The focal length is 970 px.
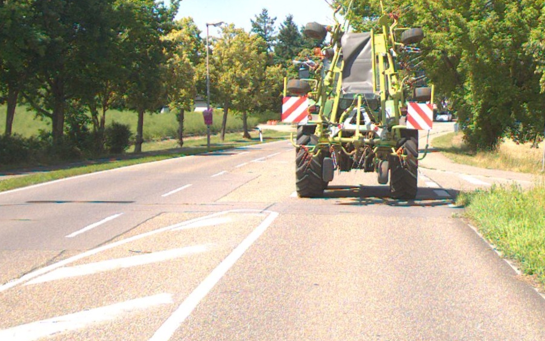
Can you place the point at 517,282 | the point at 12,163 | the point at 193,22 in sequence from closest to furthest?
the point at 517,282, the point at 12,163, the point at 193,22

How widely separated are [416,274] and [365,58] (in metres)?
6.83

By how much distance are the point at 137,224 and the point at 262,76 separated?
65.9 metres

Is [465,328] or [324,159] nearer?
[465,328]

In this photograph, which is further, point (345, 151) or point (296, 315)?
point (345, 151)

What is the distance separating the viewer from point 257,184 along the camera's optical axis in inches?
887

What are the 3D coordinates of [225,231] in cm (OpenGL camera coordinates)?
(-61, -76, -1305)

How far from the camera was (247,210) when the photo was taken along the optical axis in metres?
15.8

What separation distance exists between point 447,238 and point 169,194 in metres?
8.10

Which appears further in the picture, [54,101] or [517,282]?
[54,101]

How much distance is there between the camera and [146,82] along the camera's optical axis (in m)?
53.6

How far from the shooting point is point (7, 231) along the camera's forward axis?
13254 mm

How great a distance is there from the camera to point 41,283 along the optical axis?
30.3 feet

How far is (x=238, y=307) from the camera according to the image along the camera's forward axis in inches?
313

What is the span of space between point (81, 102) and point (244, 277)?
4238 centimetres

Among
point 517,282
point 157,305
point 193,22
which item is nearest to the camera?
point 157,305

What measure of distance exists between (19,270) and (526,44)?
96.9 ft

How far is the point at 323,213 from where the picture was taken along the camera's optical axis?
50.7 ft

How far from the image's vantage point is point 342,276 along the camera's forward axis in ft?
31.0

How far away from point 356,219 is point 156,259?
4620 millimetres

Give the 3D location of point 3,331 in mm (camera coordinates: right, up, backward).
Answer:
(-1913, -1090, -7311)

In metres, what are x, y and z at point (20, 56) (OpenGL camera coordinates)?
(-8.95, 3.91, -35.80)

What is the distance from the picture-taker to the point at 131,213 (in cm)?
1573
